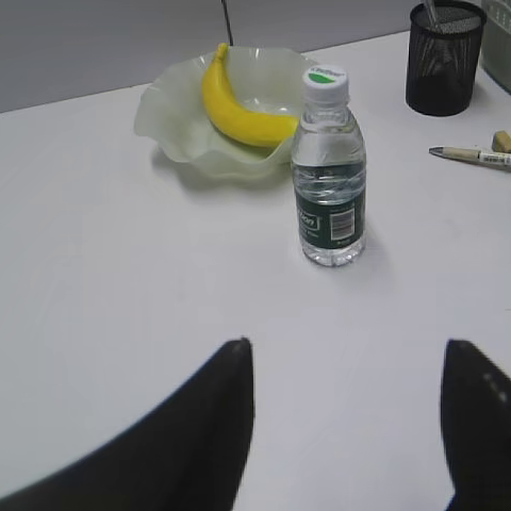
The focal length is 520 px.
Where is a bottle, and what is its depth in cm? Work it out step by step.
Location: (329, 181)
Endpoints: (292, 166), (365, 166)
Size in pixels = 365 - 292 = 73 px
Actual size ≈ 5.5 cm
Depth = focal length · actual size / size in pixels = 520 · 5.5 / 73 = 39.2 cm
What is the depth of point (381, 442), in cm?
34.8
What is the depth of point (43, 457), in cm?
35.0
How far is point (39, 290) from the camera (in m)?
0.447
